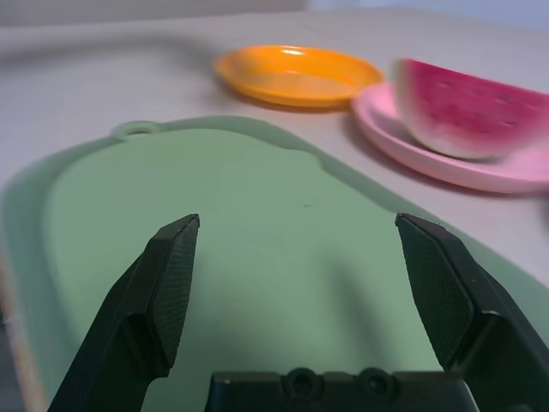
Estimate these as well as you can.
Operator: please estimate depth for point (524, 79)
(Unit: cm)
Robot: 46.0 cm
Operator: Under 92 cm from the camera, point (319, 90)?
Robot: yes
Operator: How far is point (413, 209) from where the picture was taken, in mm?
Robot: 227 mm
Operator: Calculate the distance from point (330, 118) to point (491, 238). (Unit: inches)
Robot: 7.4 in
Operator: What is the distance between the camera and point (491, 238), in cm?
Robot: 20.7 cm
